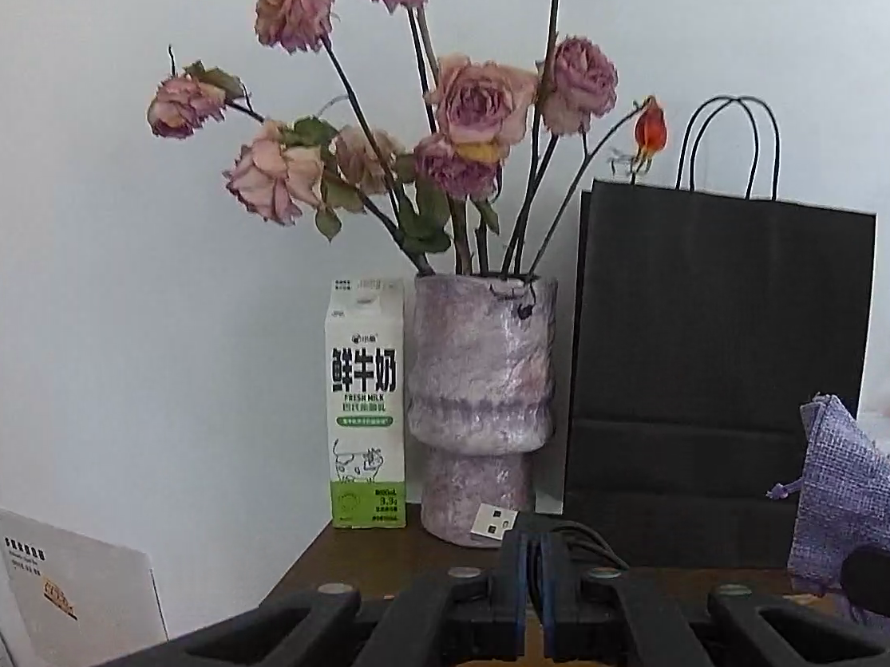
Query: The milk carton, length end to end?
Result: 23.6 centimetres
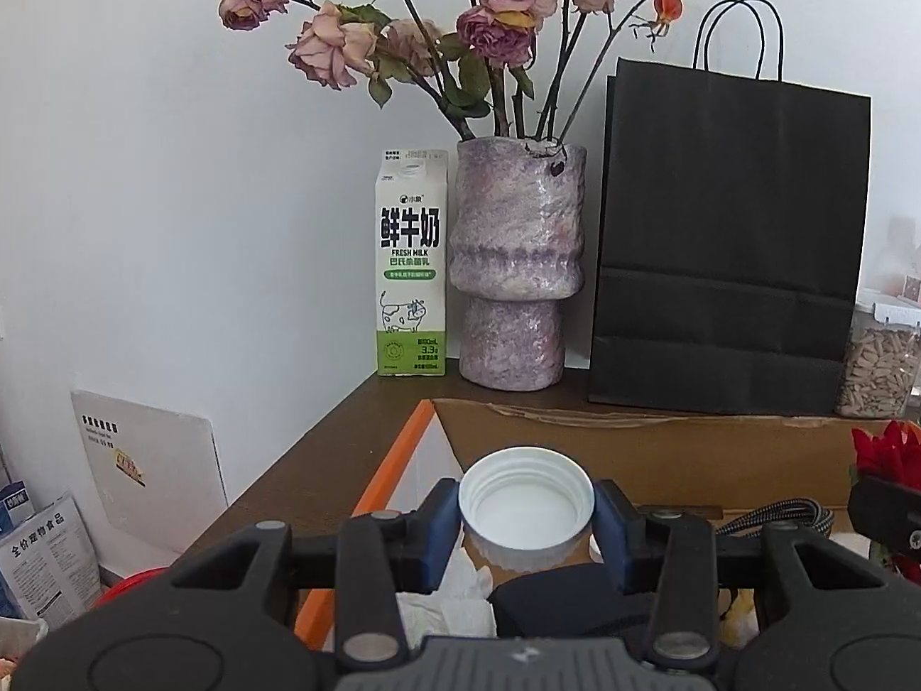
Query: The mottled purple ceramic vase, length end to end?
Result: 24.0 centimetres
